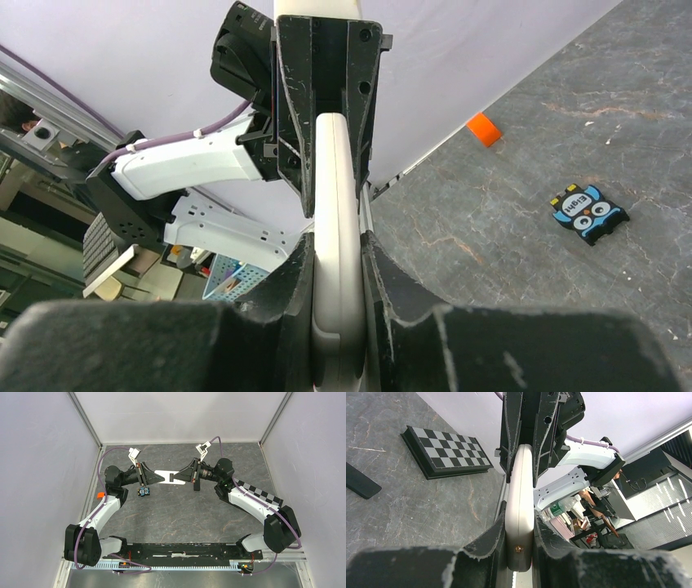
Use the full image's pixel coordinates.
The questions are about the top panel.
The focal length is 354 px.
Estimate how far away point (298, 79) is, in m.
0.21
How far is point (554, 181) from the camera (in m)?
0.46
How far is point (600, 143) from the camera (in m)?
0.45
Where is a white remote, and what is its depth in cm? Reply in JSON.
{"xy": [339, 295], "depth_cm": 10.4}
